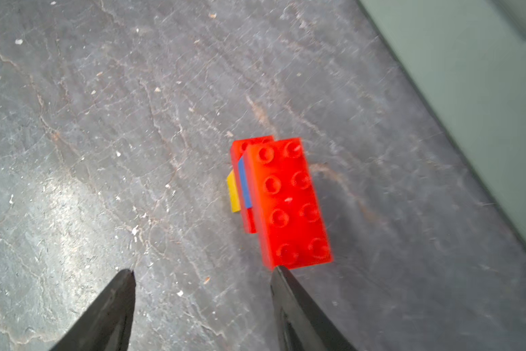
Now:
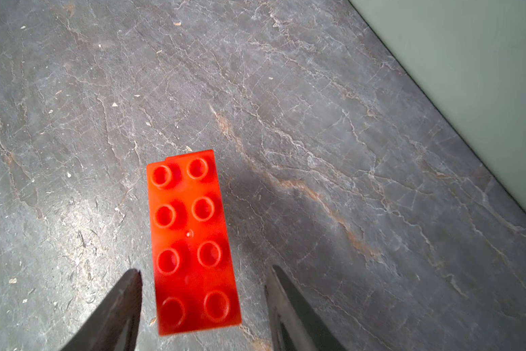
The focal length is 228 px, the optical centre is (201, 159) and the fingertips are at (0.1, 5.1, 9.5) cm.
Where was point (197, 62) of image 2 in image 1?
[233, 54]
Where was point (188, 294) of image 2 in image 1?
[296, 242]
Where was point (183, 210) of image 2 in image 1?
[286, 181]
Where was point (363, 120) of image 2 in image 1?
[374, 116]
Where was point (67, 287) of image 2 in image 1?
[127, 254]
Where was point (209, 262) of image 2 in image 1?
[311, 218]
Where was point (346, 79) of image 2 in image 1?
[361, 79]
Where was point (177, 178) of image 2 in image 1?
[278, 157]
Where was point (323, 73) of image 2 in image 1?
[343, 73]
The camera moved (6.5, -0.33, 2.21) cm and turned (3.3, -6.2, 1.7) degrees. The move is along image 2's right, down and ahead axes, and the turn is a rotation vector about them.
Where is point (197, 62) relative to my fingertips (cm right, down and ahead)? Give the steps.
Same point in image 1: (233, 54)
Lens distortion: small
Without the rotation = (233, 54) rotated by (-3.3, 6.2, -1.7) degrees = (255, 66)
Parallax in x = 255 - 197 = 58 px
Pixels from centre = 255 - 201 = 54 px
Depth = (focal length * move right - pixels from centre * move ahead) / parallax = (228 * 6.5 - 54 * 2.21) / 58 = (1482 - 119.34) / 58 = 1362.66 / 58 = 23.5 cm
Right of the camera ≈ -0.5 cm
Down from the camera ≈ -9.3 cm
From the fingertips = (right, down, depth) - fingertips = (-0.5, -9.3, 23.5) - (0.1, 5.1, 9.5) = (-0.6, -14.4, 14.0) cm
Would the fingertips close on that exact spot? no
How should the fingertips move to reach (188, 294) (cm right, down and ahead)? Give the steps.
Same point in image 1: (296, 242)
Lens distortion: small
Without the rotation = (296, 242) rotated by (-3.3, 6.2, -1.7) degrees = (332, 259)
Parallax in x = 332 - 188 = 144 px
Pixels from centre = 332 - 201 = 131 px
Depth = (focal length * move right - pixels from centre * move ahead) / parallax = (228 * 6.5 - 131 * 2.21) / 144 = (1482 - 289.51) / 144 = 1192.49 / 144 = 8.3 cm
Right of the camera ≈ -0.5 cm
Down from the camera ≈ 4.6 cm
From the fingertips = (right, down, depth) - fingertips = (-0.5, 4.6, 8.3) - (0.1, 5.1, 9.5) = (-0.6, -0.5, -1.2) cm
Would the fingertips close on that exact spot? yes
